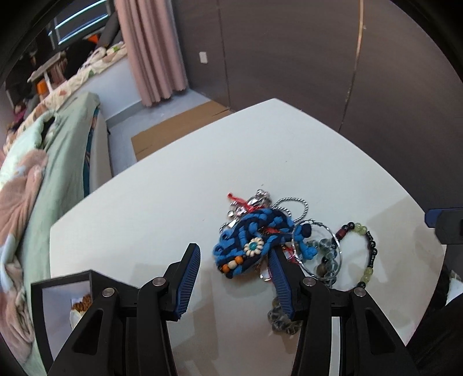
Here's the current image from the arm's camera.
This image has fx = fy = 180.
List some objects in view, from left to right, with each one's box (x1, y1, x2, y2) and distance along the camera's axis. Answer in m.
brown cardboard sheet: [131, 101, 232, 161]; 0.995 m
blue braided bracelet: [213, 208, 316, 279]; 0.121 m
silver bangle: [271, 197, 308, 227]; 0.160 m

